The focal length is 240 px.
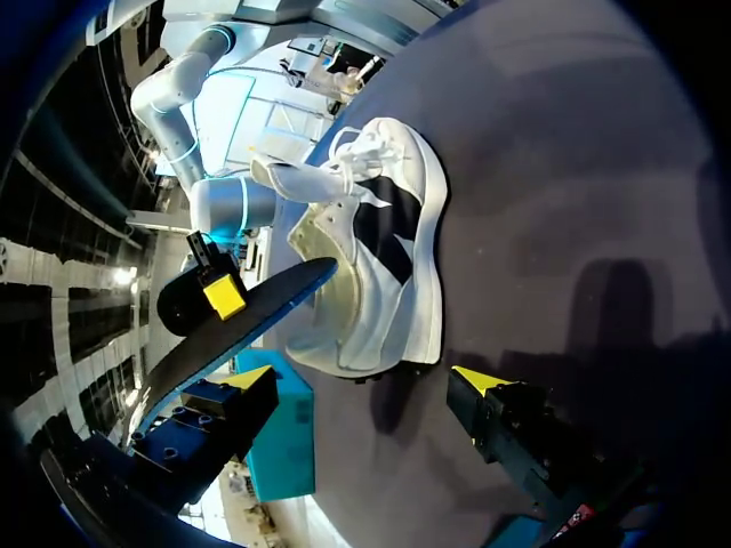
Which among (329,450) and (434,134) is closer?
(434,134)

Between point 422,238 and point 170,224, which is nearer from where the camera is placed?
point 422,238

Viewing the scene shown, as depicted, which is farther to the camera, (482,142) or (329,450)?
(329,450)

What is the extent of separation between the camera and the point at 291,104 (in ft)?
8.409

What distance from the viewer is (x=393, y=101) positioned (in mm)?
311

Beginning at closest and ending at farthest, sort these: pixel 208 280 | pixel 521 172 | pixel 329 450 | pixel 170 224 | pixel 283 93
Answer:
pixel 521 172, pixel 208 280, pixel 329 450, pixel 283 93, pixel 170 224

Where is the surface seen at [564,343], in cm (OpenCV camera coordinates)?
(12.8, 4.0, 10.9)

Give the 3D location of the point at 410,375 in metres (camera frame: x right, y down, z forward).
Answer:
(0.047, 0.096, 0.226)

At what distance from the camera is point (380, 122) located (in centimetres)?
23.1

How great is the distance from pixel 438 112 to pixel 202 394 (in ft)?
1.057

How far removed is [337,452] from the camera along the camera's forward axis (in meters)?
0.330

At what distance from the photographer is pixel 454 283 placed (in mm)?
198

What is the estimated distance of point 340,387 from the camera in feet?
1.127

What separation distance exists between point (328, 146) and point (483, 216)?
0.494m

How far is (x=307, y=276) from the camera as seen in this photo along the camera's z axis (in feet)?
0.527

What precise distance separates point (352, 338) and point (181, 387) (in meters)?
0.122

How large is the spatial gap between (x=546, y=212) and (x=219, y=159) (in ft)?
7.870

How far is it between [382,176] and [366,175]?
0.048 feet

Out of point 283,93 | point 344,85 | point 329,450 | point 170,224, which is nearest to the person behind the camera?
point 329,450

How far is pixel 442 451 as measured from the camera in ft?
0.564

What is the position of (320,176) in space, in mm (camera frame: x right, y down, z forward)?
(-35, -84, 183)

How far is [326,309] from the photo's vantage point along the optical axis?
0.189 meters

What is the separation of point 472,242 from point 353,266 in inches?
3.98
